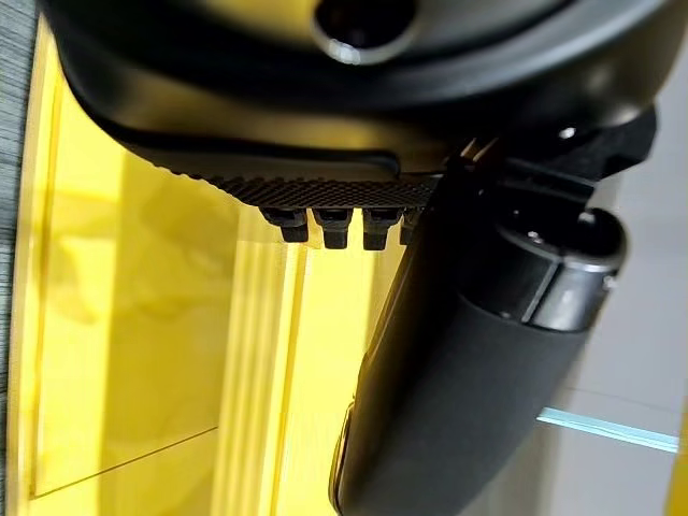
Q: Estimate, in the real 3D scene, the distance from pixel (152, 374) to pixel (95, 137). I need it in centimetres. Digits only.
A: 36.3
Q: how far is it pixel (356, 148) to pixel (152, 316)
I need it in centimetres. Digits only.
A: 58.2
Q: Could you estimate how far pixel (356, 148) is from the camera in centimetres? Digits only.
A: 6.0
